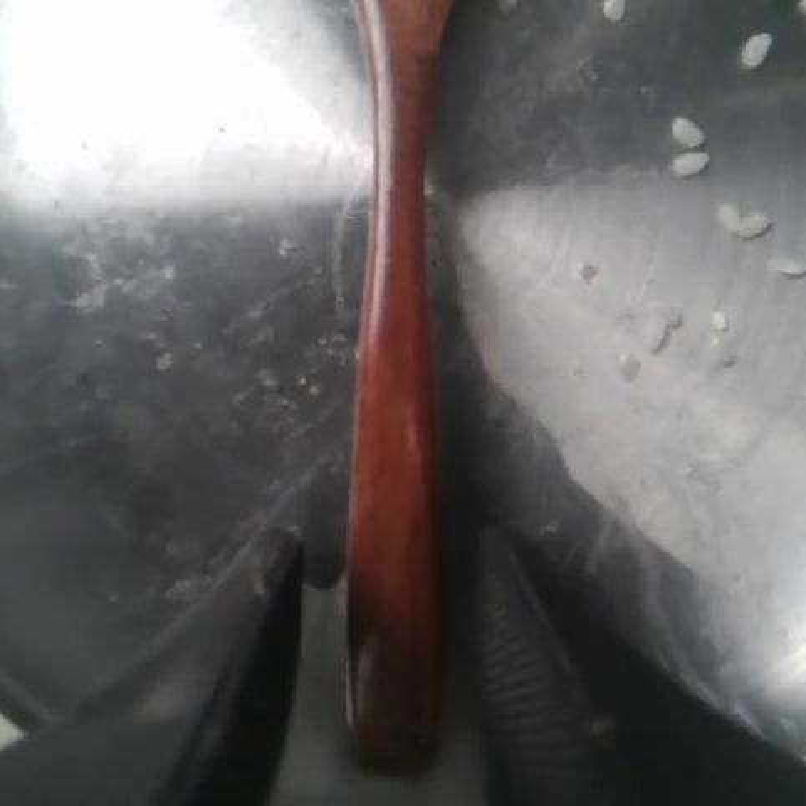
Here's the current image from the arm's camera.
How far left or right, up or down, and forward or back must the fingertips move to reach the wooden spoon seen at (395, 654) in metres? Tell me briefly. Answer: You'd move 0.000 m left, 0.005 m down and 0.007 m back.
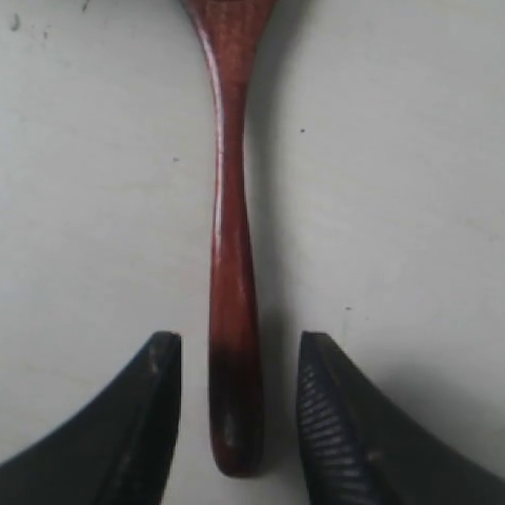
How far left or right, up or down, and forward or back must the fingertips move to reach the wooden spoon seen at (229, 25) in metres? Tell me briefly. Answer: You'd move 0.003 m left, 0.075 m up and 0.052 m forward.
